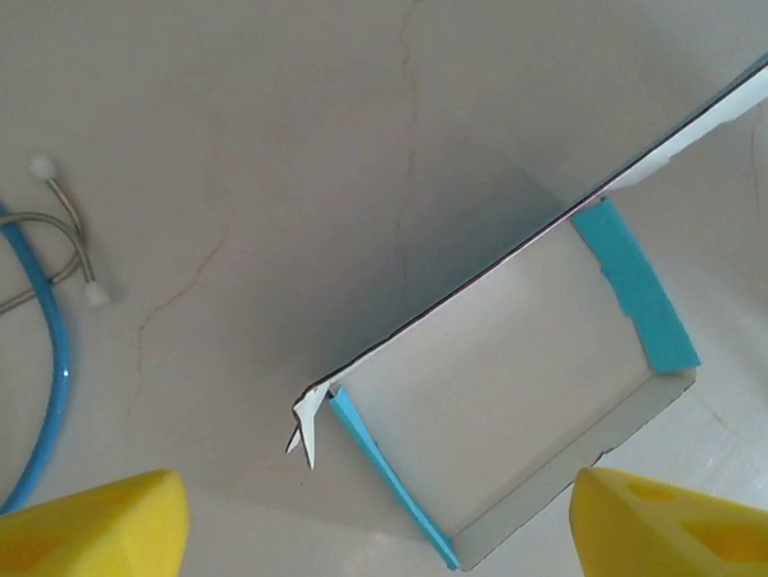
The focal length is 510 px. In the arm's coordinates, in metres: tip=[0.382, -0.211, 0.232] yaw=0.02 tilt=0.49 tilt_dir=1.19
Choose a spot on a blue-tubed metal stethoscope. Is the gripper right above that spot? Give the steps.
Blue-tubed metal stethoscope: pixel (0, 219)
Where the gripper would land: (306, 369)
Error right in the picture ≈ -0.157 m
Error up in the picture ≈ 0.085 m
Picture right, in the arm's axes = (cos(yaw), sin(yaw)) = (cos(0.02), sin(0.02)) = (1.000, 0.020)
Picture up, in the arm's axes = (-sin(yaw), cos(yaw)) = (-0.020, 1.000)
Move = error right × picture right + error up × picture up = -0.157 × (1.000, 0.020) + 0.085 × (-0.020, 1.000) = (-0.159, 0.082) m
Target = tip + move = (0.382, -0.211) + (-0.159, 0.082) = (0.223, -0.129) m
Length of the move = √((-0.159)² + 0.082²) = 0.179 m
Lined up (within 0.02 m)? 0.179 ≥ 0.02, so no
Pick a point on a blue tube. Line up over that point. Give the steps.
Blue tube: pixel (59, 386)
Where the gripper would land: (306, 369)
Error right in the picture ≈ -0.132 m
Error up in the picture ≈ -0.002 m
Picture right, in the arm's axes = (cos(yaw), sin(yaw)) = (cos(0.02), sin(0.02)) = (1.000, 0.020)
Picture up, in the arm's axes = (-sin(yaw), cos(yaw)) = (-0.020, 1.000)
Move = error right × picture right + error up × picture up = -0.132 × (1.000, 0.020) + (-0.002) × (-0.020, 1.000) = (-0.132, -0.005) m
Target = tip + move = (0.382, -0.211) + (-0.132, -0.005) = (0.250, -0.216) m
Length of the move = √((-0.132)² + (-0.005)²) = 0.132 m
Already lined up (within 0.02 m)? 0.132 ≥ 0.02, so no
